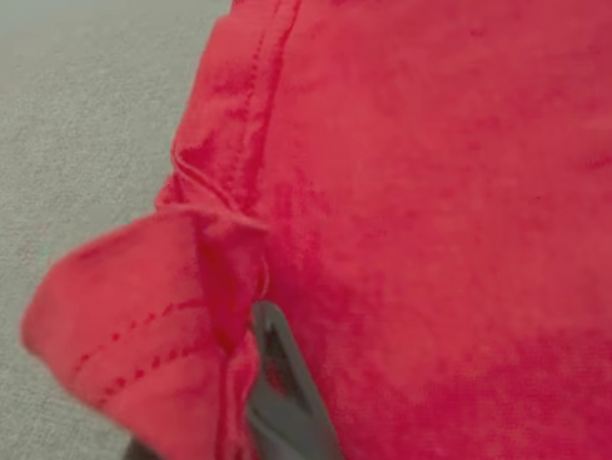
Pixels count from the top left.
Camera-to-spot at <112, 143> range? Roughly 26.9 cm.
Camera-to-spot at <16, 99> range? Roughly 35.1 cm.
Camera-to-spot at <109, 152> range? Roughly 26.5 cm.
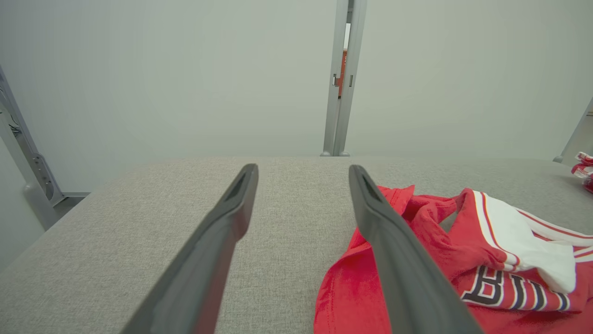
Camera-to-spot at <261, 217> range? Roughly 29.7 cm.
Camera-to-spot at <76, 178> range? Roughly 76.1 cm.
Camera-to-spot at <216, 257> range? Roughly 6.5 cm.
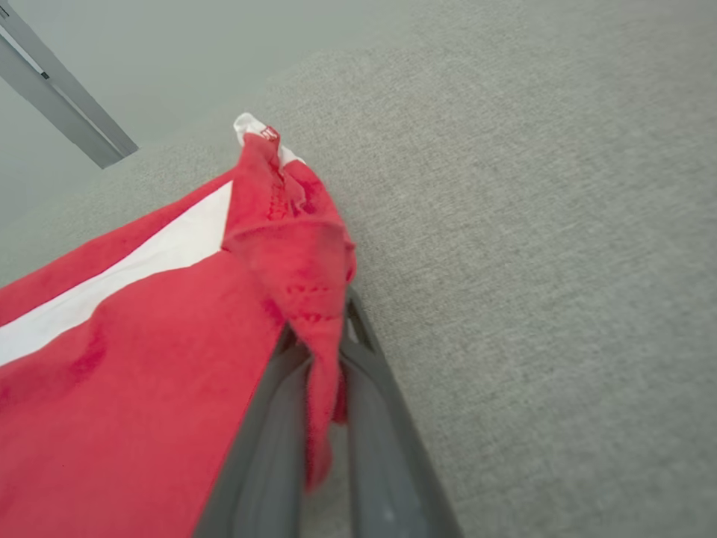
Camera-to-spot at <486, 56> range? Roughly 20.9 cm.
Camera-to-spot at <87, 64> range? Roughly 45.7 cm.
Camera-to-spot at <105, 160> range? Roughly 55.9 cm.
